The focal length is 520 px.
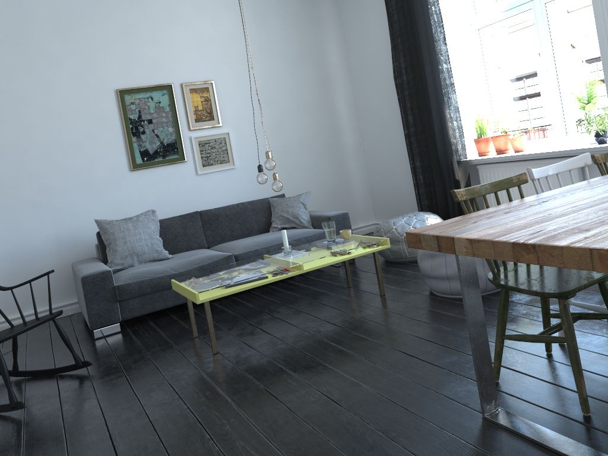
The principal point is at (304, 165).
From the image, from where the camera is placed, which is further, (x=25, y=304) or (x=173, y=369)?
(x=25, y=304)

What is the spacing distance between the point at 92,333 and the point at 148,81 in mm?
2495

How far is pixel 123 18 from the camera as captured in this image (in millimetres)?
5207

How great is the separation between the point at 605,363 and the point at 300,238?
2783 mm

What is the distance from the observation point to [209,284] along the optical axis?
10.3 m

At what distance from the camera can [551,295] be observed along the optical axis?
1857 millimetres

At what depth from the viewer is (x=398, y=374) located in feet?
7.98

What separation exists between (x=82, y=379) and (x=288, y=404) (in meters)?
1.48

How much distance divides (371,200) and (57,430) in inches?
178

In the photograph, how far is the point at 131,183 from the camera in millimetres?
5142

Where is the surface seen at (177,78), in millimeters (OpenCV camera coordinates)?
(-1308, -908, 5419)

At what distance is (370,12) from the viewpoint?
231 inches

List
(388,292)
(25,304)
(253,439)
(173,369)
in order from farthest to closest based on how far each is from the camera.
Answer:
(25,304) → (388,292) → (173,369) → (253,439)

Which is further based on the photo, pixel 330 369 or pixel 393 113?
pixel 393 113

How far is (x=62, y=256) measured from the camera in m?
4.81

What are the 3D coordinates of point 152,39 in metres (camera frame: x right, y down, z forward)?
(-1.54, -1.29, 5.32)

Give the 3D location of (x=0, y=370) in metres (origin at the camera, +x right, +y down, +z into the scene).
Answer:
(-1.60, 1.08, 2.75)

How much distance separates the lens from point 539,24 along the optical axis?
457 centimetres

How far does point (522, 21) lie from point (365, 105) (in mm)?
2029

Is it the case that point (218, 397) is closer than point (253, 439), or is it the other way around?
point (253, 439)

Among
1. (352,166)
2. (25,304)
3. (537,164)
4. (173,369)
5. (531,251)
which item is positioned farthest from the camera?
(352,166)

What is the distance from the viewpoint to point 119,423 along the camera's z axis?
2.41 meters

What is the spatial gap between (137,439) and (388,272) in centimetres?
251
